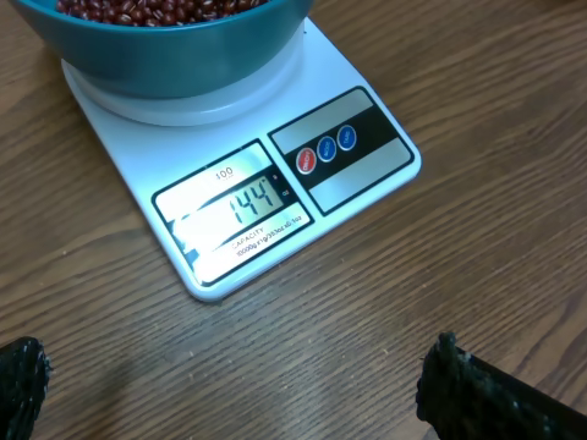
Please find the distance between the white scale at (257, 160) and the gripper's fingertips. No need to be exact. Reply in plain English.
I'd put it at 137 mm.
What lateral offset do the fingertips have to make up to be aligned with the bowl at (162, 62)? No need to be exact. Reply in plain English.
31 mm to the left, approximately.
What vertical jog, in the gripper frame, puts the fingertips in line with the bowl at (162, 62)? No need to be exact. Reply in plain English.
Just 59 mm up.
Ignoring left-right and up-down, how far ahead of the fingers along the approach axis is the bowl at (162, 62)? No need to be exact. Reply in plain English.
99 mm from the fingertips.
